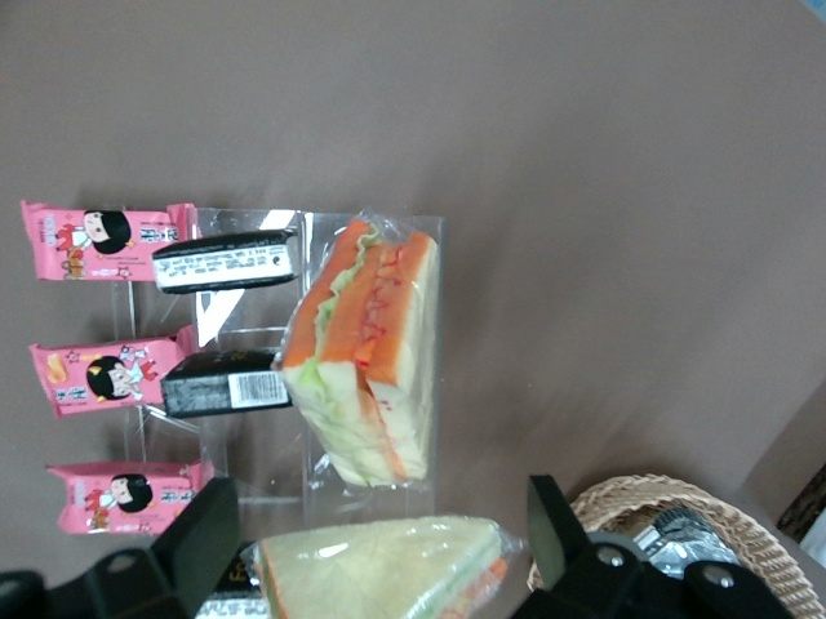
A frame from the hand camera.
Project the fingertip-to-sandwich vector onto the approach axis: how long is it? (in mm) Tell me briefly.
Estimated 92 mm.
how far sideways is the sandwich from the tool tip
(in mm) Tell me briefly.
Probably 10 mm to the left.
